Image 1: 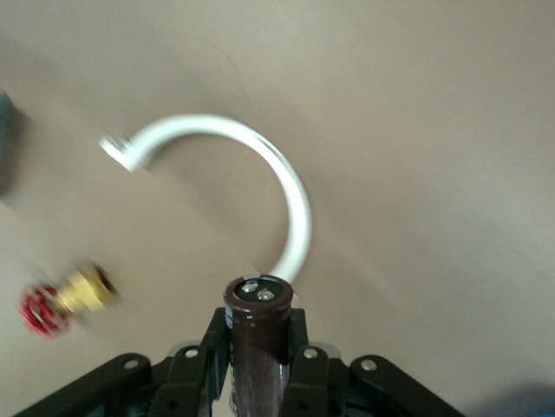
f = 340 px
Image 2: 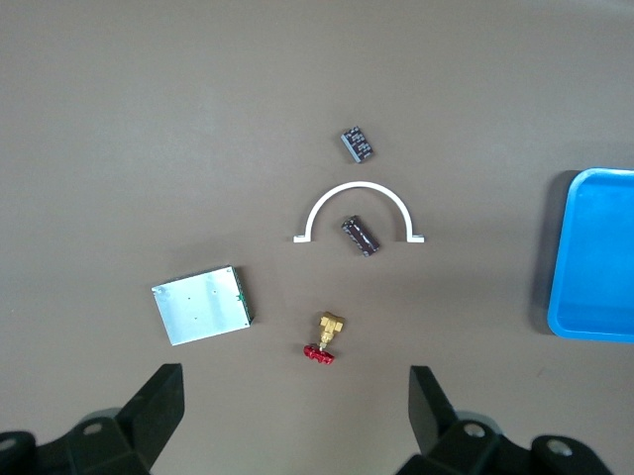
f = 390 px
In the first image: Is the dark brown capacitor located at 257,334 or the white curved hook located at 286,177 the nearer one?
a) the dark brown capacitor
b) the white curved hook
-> a) the dark brown capacitor
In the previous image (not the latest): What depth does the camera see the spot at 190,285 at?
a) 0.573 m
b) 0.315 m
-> b) 0.315 m
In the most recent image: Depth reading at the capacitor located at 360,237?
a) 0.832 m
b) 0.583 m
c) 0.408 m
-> b) 0.583 m
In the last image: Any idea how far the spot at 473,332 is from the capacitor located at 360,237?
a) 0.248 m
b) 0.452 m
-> a) 0.248 m
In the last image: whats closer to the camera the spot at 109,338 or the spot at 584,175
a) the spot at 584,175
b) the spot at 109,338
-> a) the spot at 584,175
